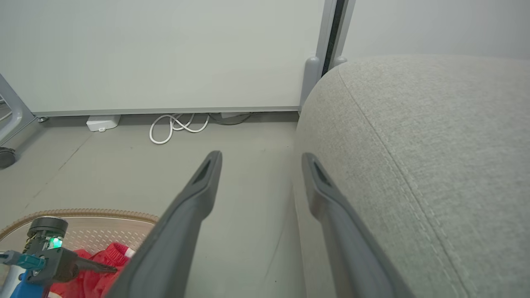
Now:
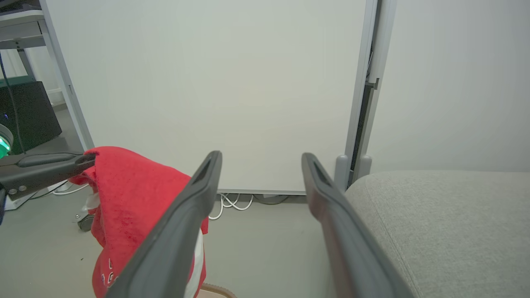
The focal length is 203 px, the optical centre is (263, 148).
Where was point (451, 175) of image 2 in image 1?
[453, 57]
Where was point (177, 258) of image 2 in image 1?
on the gripper
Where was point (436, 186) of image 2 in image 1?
[437, 64]
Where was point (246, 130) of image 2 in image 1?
[184, 21]
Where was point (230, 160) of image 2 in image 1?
[170, 68]
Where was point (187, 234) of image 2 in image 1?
on the gripper
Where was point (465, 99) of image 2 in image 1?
out of view
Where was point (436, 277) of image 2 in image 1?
[450, 176]
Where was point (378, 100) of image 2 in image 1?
out of view
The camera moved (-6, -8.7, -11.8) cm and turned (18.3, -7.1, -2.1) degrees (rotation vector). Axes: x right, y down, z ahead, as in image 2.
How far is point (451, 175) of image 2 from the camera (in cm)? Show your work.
In image 1: (453, 57)
Lens distortion: too large to triangulate
Estimated depth ≈ 38.9 cm
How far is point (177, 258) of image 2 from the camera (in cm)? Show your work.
In image 1: it moves with the camera, so can't triangulate
Estimated depth ≈ 6.0 cm
